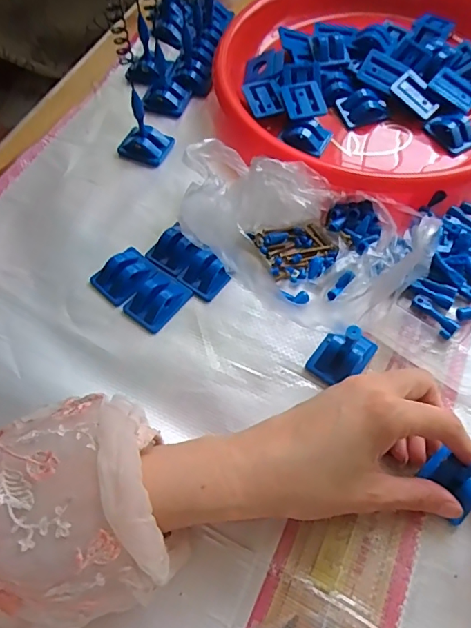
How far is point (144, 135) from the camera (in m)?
0.402
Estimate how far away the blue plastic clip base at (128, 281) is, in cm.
37.2
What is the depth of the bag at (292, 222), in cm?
36.3
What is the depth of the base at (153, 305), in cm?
36.1
